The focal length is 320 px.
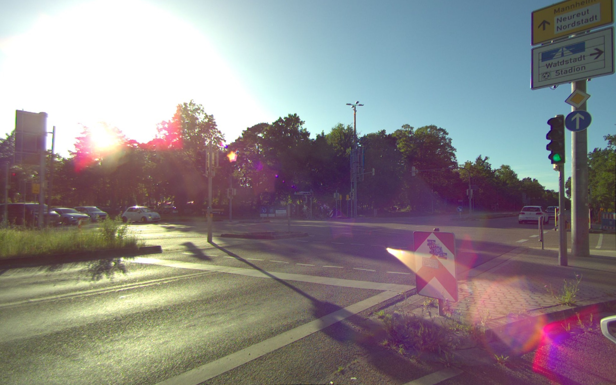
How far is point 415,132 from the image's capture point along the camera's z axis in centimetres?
7030

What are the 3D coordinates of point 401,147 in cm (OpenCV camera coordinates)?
(1983, -991, 6842)

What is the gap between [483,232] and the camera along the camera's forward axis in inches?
605

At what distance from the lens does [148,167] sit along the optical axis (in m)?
47.0

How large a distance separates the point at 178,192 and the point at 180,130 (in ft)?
32.3

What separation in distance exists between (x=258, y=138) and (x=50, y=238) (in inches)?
2066

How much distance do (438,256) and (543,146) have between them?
374 centimetres

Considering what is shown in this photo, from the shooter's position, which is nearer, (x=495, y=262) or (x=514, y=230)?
(x=495, y=262)

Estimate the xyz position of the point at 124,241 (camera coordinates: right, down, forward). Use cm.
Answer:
(-516, 124, 875)

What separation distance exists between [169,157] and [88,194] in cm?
4447

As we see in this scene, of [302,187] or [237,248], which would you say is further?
[302,187]

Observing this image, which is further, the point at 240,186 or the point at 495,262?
the point at 240,186

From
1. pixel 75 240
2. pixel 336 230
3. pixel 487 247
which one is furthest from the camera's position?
pixel 336 230

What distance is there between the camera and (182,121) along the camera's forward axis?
153 feet

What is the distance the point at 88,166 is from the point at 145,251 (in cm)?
8425

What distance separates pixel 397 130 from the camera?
7493cm

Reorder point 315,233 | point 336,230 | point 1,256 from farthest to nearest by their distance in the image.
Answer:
point 336,230
point 315,233
point 1,256

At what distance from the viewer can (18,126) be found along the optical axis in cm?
2053

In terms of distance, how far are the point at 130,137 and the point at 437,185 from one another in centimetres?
7315

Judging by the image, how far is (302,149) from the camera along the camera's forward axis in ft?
201

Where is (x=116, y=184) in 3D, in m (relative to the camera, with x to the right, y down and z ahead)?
(-41.20, -2.07, 67.08)

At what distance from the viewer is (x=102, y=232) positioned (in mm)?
8519

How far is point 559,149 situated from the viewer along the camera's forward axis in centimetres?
744
